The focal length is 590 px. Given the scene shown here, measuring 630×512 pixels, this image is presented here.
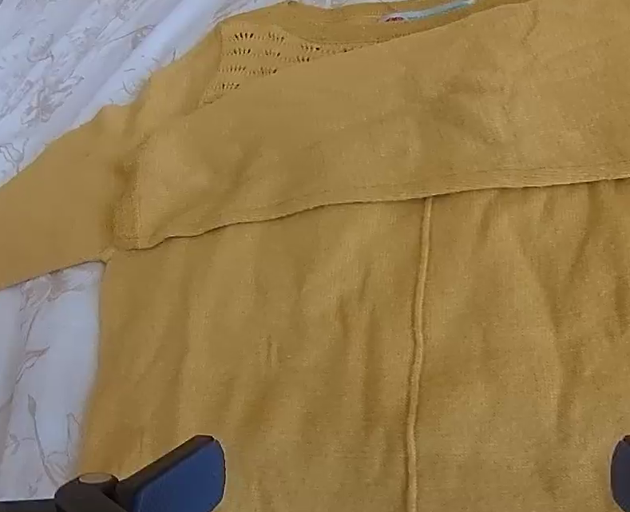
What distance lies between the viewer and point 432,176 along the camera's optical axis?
268 millimetres

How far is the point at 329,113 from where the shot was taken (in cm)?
32.2

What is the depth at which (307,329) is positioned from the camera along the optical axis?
0.266 metres

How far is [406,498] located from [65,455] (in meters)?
0.211

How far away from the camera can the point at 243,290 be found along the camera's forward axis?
0.296m

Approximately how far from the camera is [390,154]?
0.287 metres

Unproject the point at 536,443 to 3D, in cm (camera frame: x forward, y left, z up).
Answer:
(19.2, -7.7, -6.6)

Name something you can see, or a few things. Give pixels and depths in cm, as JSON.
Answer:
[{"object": "mustard-yellow knit sweater", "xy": [494, 275], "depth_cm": 23.3}]

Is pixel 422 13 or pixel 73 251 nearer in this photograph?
pixel 422 13

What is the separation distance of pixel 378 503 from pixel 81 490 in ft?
0.492

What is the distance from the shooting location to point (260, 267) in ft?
0.978

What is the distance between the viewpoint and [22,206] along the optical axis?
0.454 m

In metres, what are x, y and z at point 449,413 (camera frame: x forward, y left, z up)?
(0.213, -0.050, -0.059)

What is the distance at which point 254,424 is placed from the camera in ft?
0.842

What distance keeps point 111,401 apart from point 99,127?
231 mm

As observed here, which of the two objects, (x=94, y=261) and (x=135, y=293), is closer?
(x=135, y=293)

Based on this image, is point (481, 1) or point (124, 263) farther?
point (124, 263)

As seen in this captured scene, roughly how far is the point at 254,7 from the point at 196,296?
0.232 meters
